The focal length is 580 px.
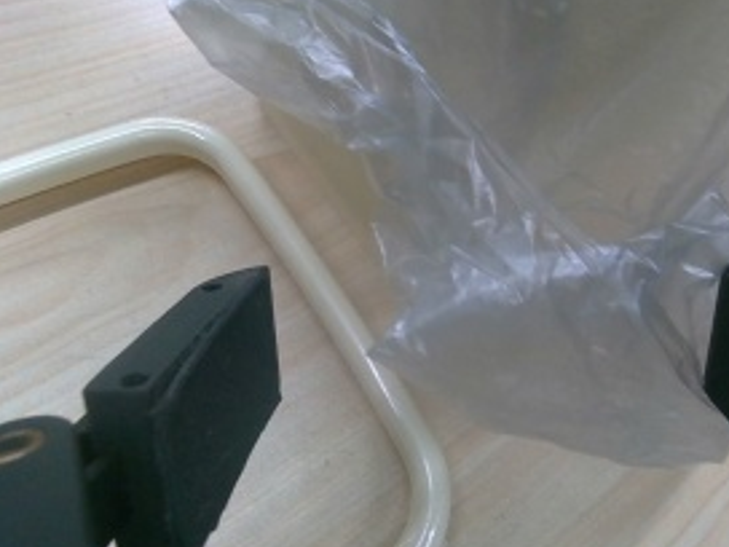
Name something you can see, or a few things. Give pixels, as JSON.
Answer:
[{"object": "bag", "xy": [566, 210]}]

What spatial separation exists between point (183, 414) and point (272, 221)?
0.13 metres

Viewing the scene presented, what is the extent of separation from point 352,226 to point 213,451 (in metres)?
0.13

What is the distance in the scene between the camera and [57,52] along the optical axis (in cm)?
22.1

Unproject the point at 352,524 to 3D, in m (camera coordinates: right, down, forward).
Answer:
(-0.003, 0.068, 0.160)

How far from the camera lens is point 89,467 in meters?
0.07

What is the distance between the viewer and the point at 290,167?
0.686 feet

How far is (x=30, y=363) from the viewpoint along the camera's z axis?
6.76 inches

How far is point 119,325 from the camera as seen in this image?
0.587 ft

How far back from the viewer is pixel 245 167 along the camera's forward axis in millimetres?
197

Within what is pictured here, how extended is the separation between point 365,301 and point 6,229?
110 mm

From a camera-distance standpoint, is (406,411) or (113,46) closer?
(406,411)

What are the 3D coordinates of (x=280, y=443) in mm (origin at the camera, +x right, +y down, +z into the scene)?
(-23, 47, 167)

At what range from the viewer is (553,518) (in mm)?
164

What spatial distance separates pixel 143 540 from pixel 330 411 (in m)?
0.11

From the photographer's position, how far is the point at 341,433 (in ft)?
0.56

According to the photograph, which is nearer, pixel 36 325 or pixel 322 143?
pixel 36 325

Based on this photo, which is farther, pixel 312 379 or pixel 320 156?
pixel 320 156
